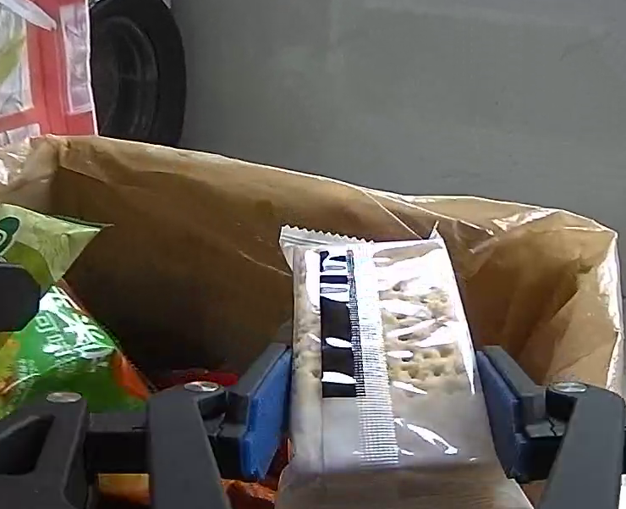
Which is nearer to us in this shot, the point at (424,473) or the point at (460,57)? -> the point at (424,473)
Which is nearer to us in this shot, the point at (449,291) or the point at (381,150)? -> the point at (449,291)
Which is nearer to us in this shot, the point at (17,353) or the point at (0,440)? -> the point at (0,440)
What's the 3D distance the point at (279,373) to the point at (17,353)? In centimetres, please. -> about 13.4 cm
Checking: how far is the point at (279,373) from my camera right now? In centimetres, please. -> about 12.8 cm
